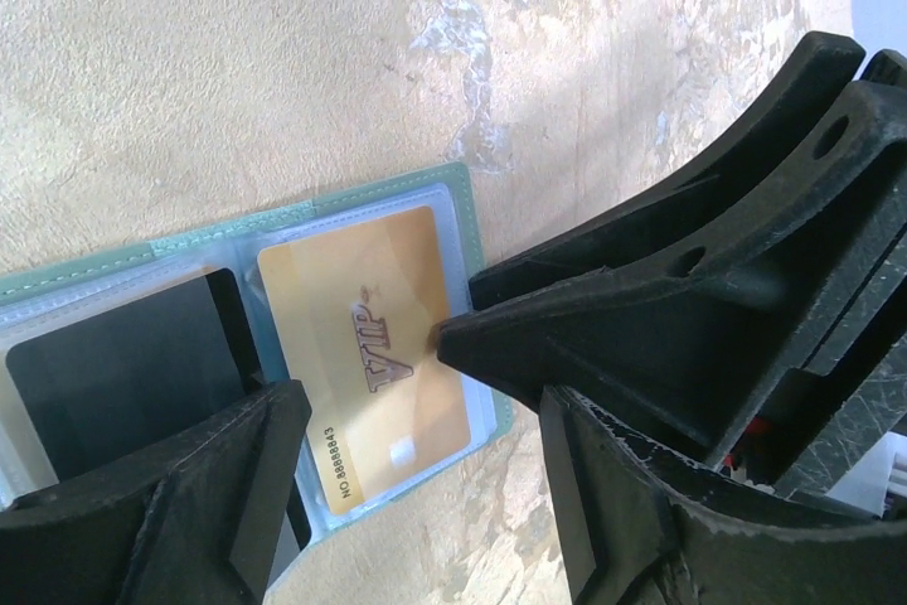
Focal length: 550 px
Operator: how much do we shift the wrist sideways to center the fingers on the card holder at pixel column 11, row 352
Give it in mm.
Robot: 90 millimetres left, more or less.
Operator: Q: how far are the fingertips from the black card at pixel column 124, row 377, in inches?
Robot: approx 2.9 inches
